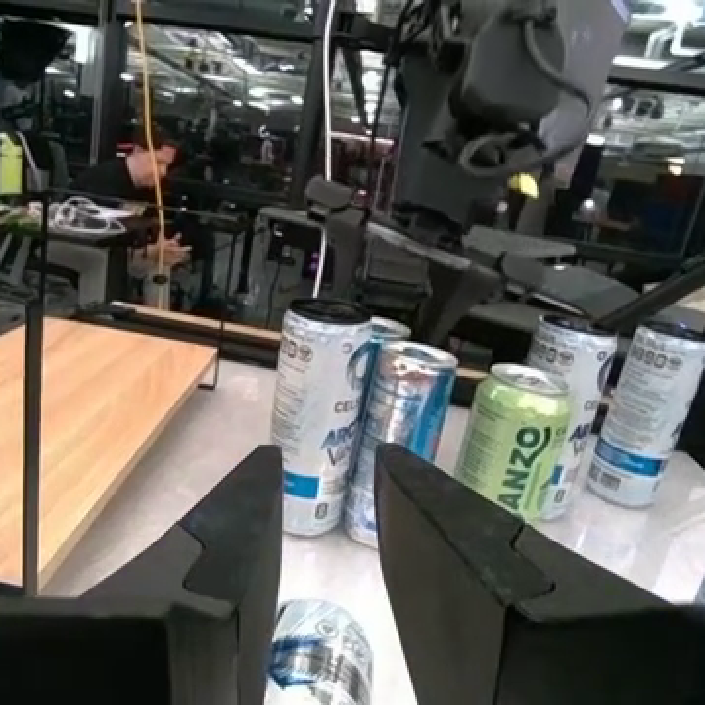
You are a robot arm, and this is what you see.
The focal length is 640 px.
In the pointing direction, the distance still to close between the jaws and the silver can at pixel (324, 355) is 10.4 inches.
The gap from the gripper tips to the green can at pixel (519, 418) is around 14.1 inches.
